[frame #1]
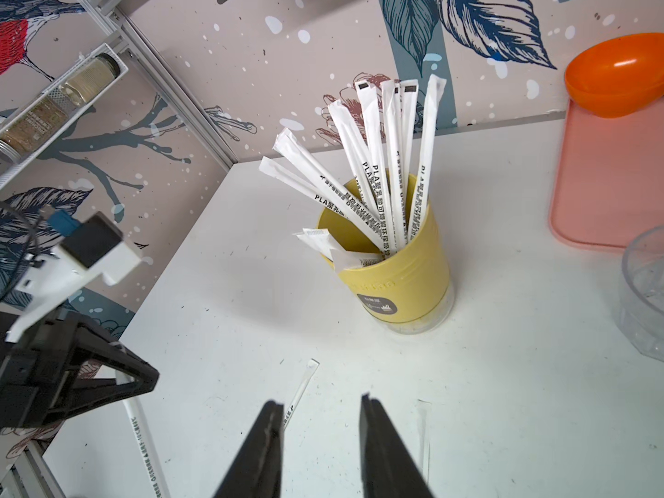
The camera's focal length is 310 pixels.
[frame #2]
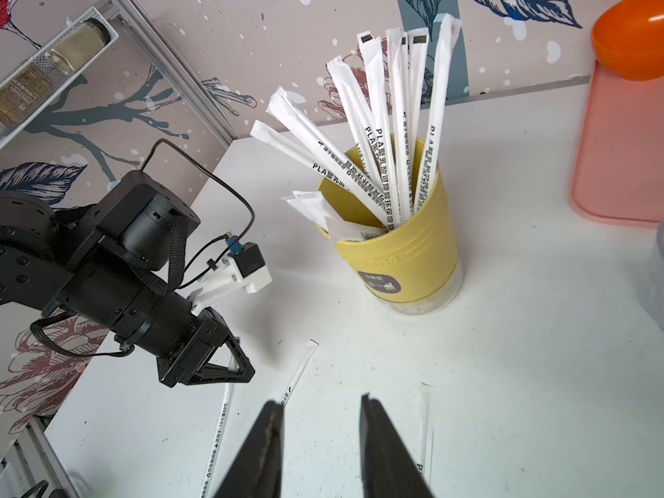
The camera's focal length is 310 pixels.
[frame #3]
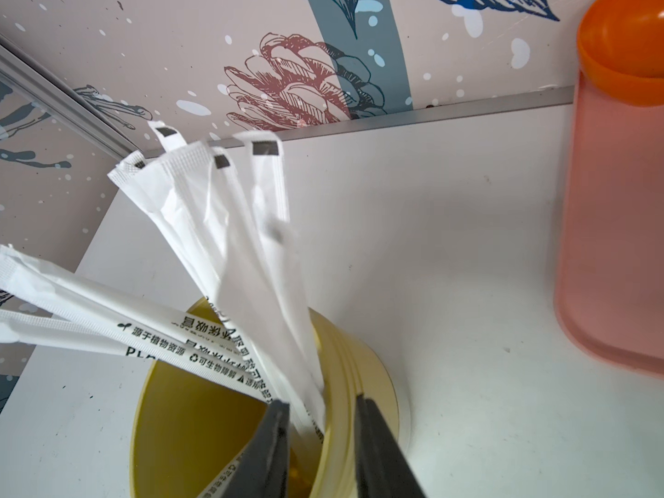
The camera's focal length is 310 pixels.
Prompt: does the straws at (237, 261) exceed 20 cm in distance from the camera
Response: no

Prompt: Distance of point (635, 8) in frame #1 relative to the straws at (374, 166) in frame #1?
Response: It's about 40 cm.

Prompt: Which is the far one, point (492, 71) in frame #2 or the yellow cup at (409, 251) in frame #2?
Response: The more distant is point (492, 71) in frame #2.

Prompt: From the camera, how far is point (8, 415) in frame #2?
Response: 57 cm or so.

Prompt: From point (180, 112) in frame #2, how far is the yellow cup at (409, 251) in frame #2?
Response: Best guess: 76 cm.

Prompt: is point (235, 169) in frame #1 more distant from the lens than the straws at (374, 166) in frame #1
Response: yes

